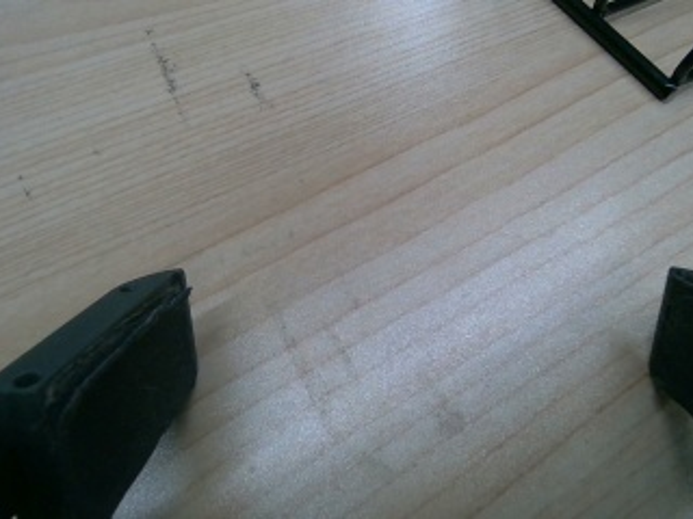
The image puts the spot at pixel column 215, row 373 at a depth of 0.101 meters.
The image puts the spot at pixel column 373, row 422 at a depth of 0.094 meters.
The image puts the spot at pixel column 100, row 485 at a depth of 0.065 meters.
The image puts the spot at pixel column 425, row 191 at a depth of 0.117 meters.
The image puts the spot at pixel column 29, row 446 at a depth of 0.057 meters.
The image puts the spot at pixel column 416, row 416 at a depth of 0.094 meters.
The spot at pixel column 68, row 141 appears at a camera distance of 0.132 meters.
